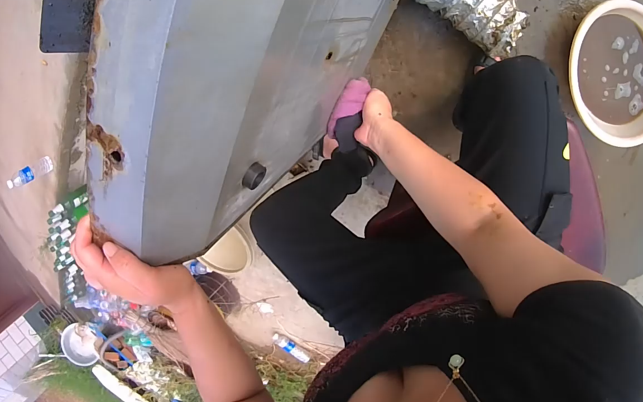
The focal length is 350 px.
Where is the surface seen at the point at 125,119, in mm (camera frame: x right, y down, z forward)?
(-108, -44, 164)

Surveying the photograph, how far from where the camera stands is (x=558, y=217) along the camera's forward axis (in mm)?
380

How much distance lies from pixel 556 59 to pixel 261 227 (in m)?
0.85

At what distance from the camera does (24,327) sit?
7.541 ft

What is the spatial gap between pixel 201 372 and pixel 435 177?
1.144 feet

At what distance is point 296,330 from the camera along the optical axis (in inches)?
62.98

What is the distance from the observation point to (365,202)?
3.571 ft

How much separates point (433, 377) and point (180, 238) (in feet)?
0.78

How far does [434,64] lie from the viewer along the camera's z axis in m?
0.81

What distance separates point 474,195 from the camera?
1.198 feet

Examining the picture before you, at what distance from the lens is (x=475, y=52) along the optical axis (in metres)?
0.74

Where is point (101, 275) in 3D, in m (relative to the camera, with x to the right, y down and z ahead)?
(-0.176, 0.065, 0.233)

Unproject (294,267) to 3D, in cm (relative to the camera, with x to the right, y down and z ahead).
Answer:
(-5.0, 12.5, 63.9)

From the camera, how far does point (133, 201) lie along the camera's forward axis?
20.0 centimetres

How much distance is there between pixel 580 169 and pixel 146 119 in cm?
58.1

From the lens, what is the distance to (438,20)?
0.75m
